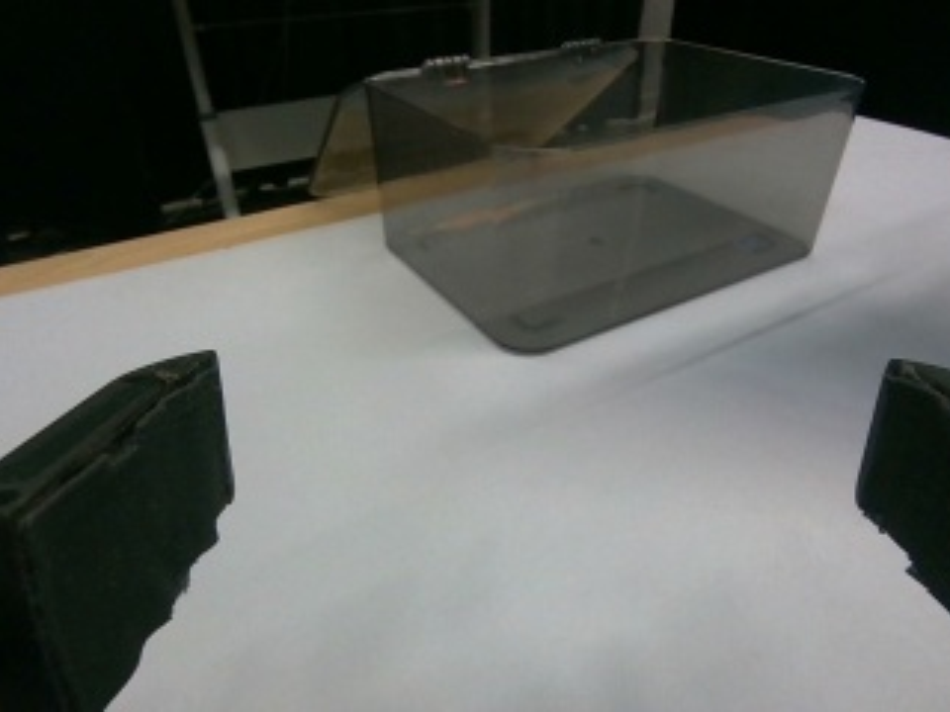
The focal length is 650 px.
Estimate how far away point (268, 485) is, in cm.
24.3
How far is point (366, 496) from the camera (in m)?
0.24
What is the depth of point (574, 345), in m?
0.31
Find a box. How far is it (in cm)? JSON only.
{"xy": [613, 191], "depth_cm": 27.9}
